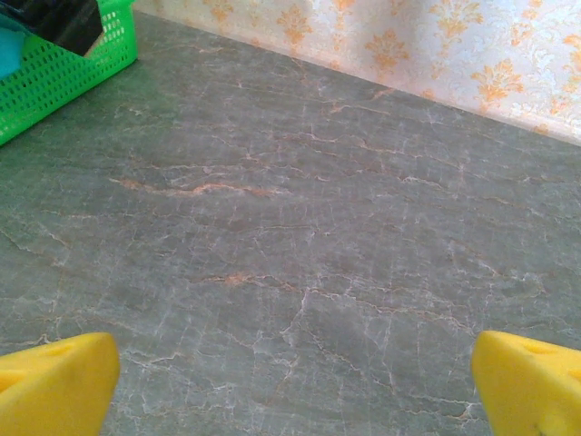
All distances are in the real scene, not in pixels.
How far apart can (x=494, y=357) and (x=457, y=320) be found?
21.7 cm

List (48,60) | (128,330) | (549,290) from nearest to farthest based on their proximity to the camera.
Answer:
(128,330) < (549,290) < (48,60)

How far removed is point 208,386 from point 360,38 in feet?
1.473

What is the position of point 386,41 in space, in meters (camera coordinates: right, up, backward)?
(0.120, 0.227, -0.460)

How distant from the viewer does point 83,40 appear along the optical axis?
1.145 feet

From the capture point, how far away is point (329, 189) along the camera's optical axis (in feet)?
1.198

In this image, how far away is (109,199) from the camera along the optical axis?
0.356 metres

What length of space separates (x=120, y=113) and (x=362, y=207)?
323mm

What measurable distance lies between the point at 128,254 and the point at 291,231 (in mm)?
149

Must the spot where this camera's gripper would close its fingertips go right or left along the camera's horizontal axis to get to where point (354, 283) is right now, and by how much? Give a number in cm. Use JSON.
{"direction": "right", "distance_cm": 5.0}

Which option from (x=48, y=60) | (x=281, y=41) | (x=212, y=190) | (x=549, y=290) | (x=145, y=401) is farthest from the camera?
(x=281, y=41)

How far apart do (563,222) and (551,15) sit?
8.30 inches

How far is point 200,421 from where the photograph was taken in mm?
236

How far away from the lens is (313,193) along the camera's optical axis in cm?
36.1

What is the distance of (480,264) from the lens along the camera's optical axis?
310mm

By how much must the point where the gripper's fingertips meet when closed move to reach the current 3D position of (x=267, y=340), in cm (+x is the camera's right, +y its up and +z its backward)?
(-2.1, -6.0, -17.6)

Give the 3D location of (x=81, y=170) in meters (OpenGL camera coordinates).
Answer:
(-0.231, 0.048, -0.382)

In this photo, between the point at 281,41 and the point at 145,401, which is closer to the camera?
the point at 145,401

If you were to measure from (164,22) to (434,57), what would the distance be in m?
0.448

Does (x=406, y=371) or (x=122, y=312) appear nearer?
(x=406, y=371)

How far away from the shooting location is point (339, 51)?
501mm

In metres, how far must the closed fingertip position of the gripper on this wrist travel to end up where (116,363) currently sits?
0.048

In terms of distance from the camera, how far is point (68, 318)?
0.280 meters

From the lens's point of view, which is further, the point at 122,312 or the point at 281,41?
the point at 281,41

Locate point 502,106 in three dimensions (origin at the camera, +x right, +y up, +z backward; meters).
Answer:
(0.259, 0.135, -0.438)

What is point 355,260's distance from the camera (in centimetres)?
31.3

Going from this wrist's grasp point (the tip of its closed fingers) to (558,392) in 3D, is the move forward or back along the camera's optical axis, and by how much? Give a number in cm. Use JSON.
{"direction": "back", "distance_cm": 2.8}
